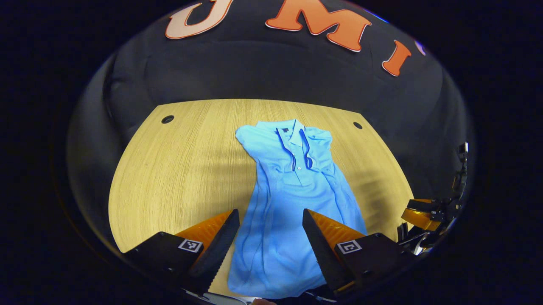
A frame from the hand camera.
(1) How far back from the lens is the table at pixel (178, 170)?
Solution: around 294 millimeters
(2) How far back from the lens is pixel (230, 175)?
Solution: around 312 millimeters
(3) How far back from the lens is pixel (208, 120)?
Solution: around 432 millimeters
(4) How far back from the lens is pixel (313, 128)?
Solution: around 464 millimeters
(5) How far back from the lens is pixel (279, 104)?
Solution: around 562 millimeters
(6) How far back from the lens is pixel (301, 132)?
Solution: around 424 millimeters
